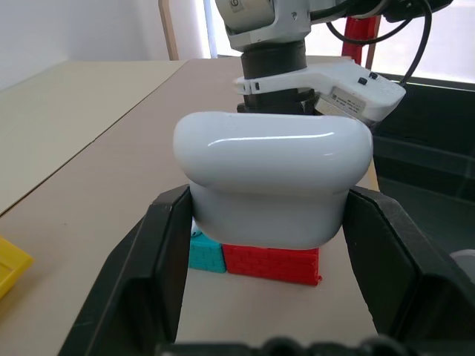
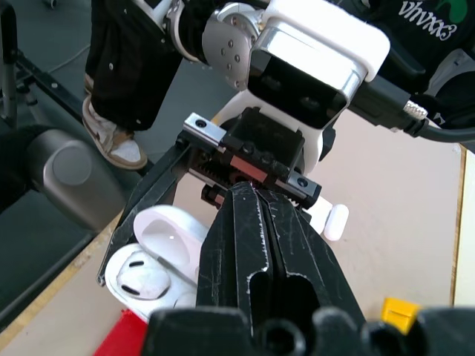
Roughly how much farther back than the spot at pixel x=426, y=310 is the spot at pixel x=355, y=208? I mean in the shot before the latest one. Roughly 1.0 inches farther from the camera.
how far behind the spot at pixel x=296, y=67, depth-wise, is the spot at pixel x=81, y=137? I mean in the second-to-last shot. The spot at pixel x=81, y=137 is farther by 9.7 inches.
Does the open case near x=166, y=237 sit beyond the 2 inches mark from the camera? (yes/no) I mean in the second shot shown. yes
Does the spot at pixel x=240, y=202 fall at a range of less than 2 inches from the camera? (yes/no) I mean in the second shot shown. no
